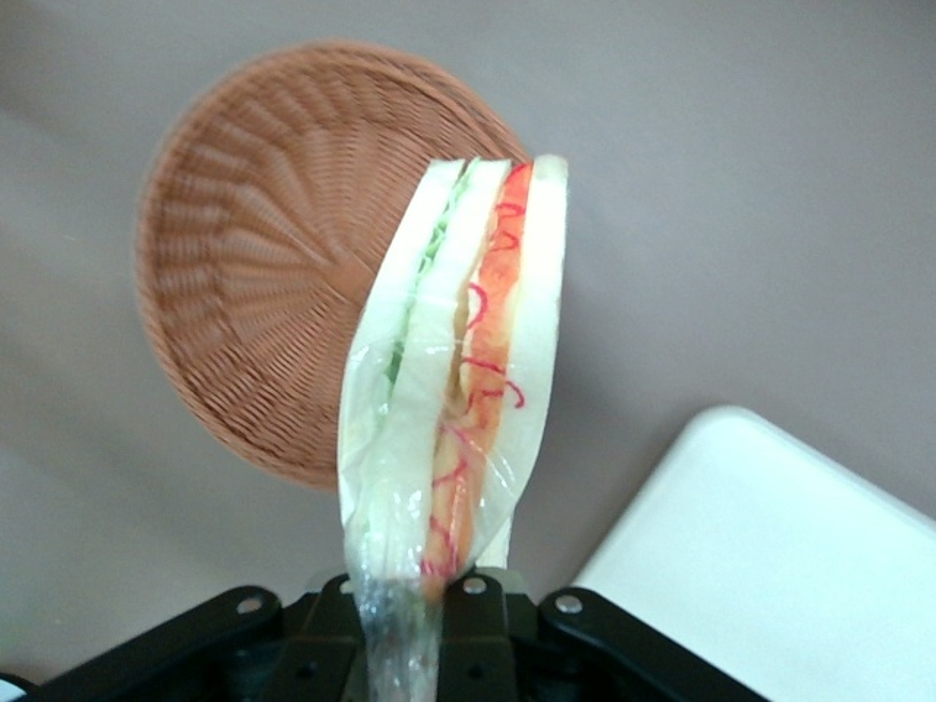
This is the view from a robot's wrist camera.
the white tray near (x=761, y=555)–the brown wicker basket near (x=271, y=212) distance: 441 millimetres.
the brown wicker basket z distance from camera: 413 millimetres.
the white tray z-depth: 419 millimetres.
